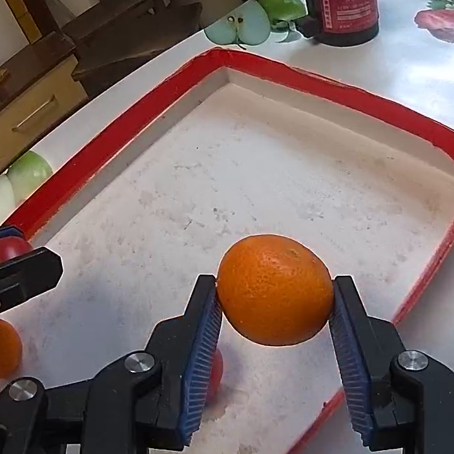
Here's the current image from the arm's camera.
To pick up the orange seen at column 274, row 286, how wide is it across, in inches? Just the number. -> 1.3
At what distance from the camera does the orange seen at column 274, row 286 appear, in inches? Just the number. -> 4.2
